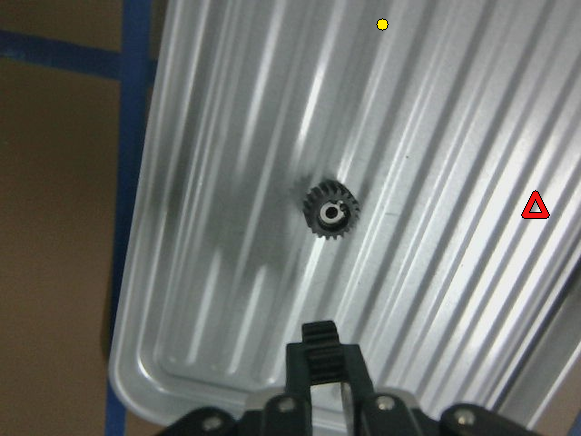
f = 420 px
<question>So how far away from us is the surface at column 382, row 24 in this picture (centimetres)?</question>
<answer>15.0 centimetres</answer>
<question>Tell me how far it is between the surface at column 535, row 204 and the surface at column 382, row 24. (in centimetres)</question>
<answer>9.6 centimetres</answer>
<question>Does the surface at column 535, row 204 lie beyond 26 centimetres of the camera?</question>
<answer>no</answer>
